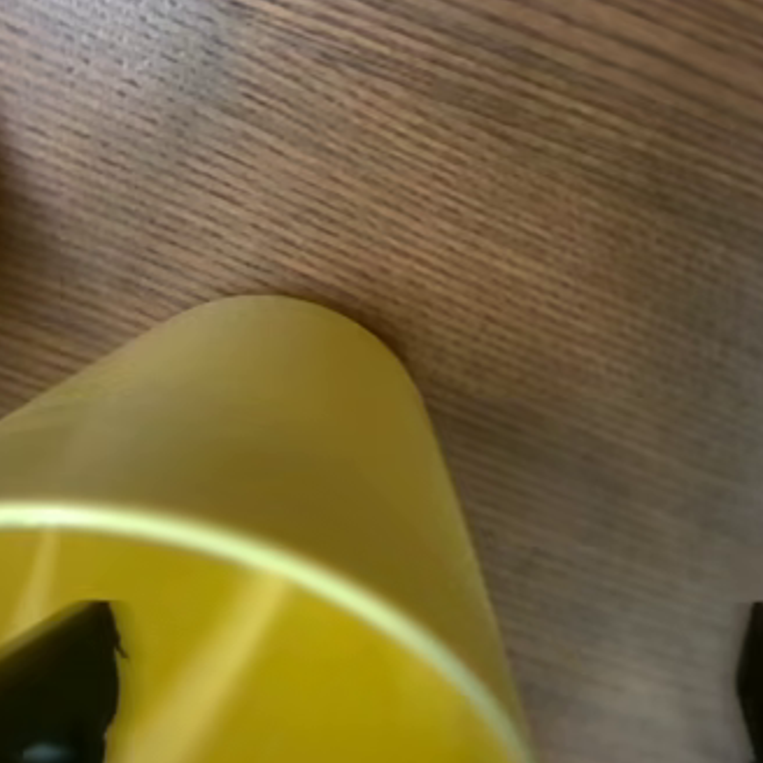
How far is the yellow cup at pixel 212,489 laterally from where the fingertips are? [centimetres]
1.5 cm left
